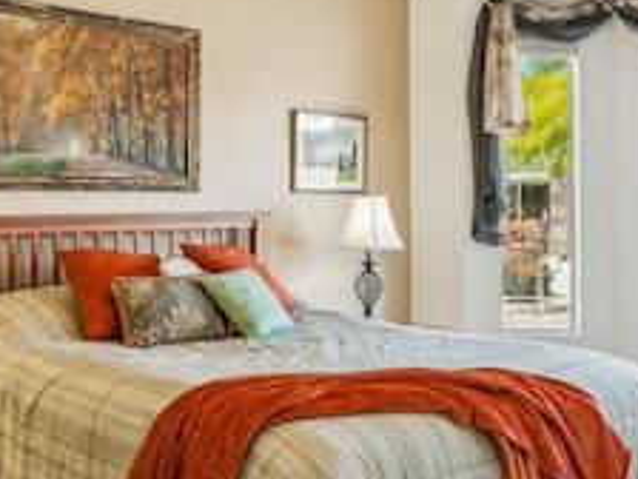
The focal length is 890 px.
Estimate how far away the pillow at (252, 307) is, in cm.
359.2
